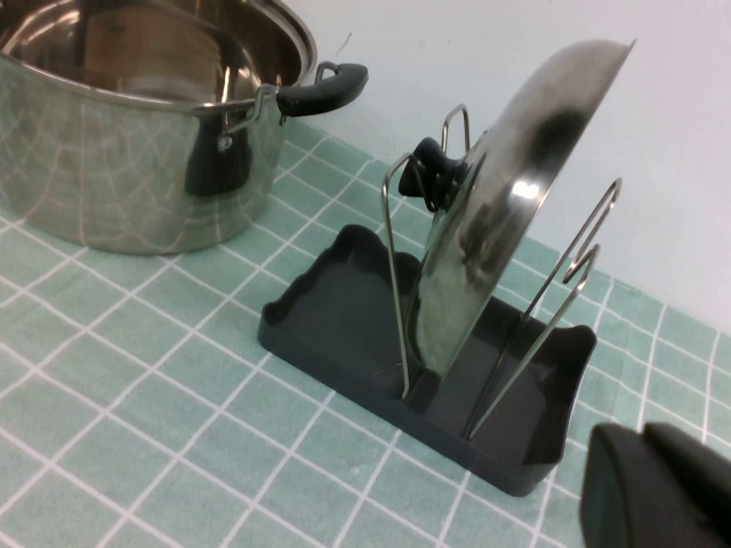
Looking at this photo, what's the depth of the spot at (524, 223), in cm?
28.1 cm
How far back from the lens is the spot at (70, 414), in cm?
37.8 cm
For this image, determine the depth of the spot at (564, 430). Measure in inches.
17.7 in
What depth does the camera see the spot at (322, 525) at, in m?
0.373 m
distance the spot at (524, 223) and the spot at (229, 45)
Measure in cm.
37.7 cm
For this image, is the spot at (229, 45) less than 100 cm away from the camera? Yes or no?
Yes
